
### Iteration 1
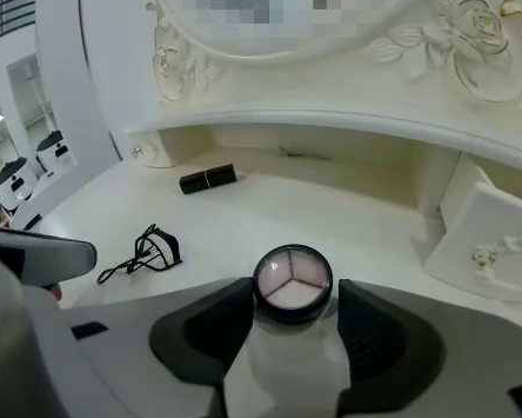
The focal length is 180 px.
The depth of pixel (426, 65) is 103 mm.

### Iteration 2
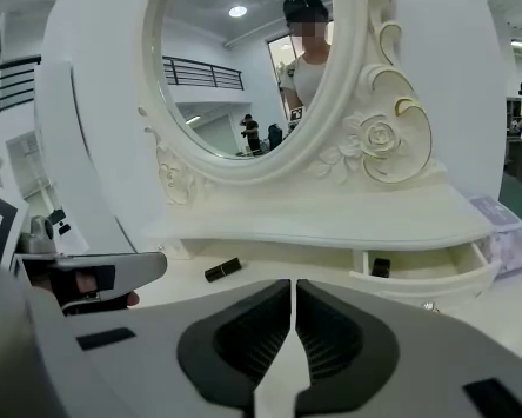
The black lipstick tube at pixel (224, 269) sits 347 mm from the camera.
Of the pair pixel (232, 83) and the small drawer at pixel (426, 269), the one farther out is pixel (232, 83).

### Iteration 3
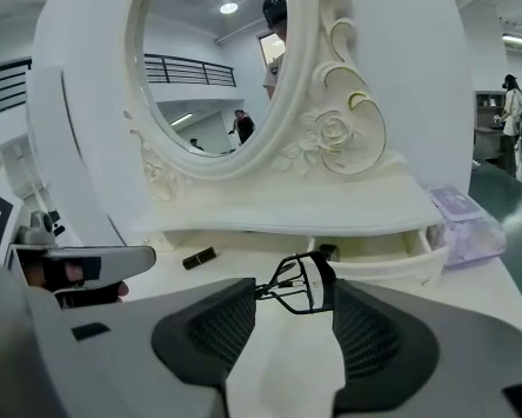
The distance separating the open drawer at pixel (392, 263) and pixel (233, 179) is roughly 340 mm.
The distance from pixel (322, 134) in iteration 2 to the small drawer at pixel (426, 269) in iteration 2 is 254 mm.
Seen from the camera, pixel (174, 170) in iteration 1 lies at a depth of 311 mm.
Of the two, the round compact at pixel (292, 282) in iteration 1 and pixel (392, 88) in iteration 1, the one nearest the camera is the round compact at pixel (292, 282) in iteration 1.
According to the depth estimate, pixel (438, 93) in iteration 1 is 111 mm from the camera.
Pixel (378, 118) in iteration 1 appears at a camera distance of 91 mm.
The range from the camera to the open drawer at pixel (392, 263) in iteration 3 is 141 mm.
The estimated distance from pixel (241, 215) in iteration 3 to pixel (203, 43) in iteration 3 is 6032 mm.
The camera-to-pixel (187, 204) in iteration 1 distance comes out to 218 mm.
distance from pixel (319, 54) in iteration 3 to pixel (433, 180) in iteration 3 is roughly 302 mm
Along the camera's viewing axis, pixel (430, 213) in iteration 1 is 120 mm out.
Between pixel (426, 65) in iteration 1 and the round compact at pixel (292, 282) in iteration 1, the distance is 252 mm.
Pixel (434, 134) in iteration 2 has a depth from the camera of 184 mm.
